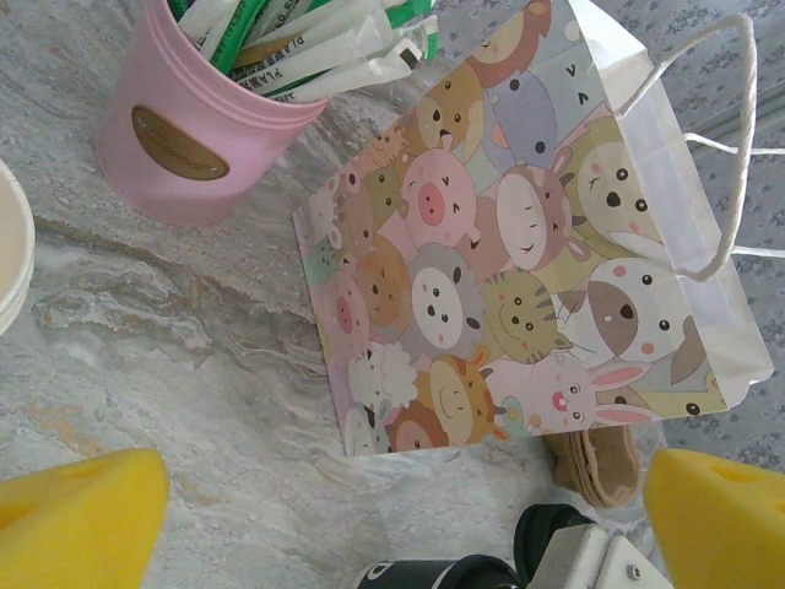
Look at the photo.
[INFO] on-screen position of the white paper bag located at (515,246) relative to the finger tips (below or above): Above.
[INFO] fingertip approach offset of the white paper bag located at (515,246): 0.175 metres.
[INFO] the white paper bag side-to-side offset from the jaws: Right: 0.059 metres.
